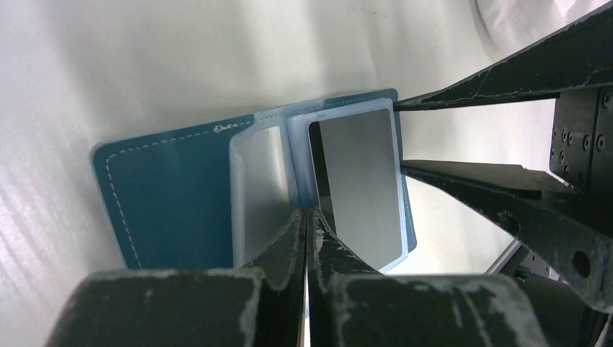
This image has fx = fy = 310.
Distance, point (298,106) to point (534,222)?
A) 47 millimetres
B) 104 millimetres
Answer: B) 104 millimetres
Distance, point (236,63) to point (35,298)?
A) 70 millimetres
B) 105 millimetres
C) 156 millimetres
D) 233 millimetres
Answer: B) 105 millimetres
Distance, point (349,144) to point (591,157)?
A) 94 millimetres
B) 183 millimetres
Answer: A) 94 millimetres
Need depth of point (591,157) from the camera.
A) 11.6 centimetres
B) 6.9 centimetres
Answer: A) 11.6 centimetres
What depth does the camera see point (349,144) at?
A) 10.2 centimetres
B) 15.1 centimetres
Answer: B) 15.1 centimetres
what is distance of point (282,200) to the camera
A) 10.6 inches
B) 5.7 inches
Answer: B) 5.7 inches
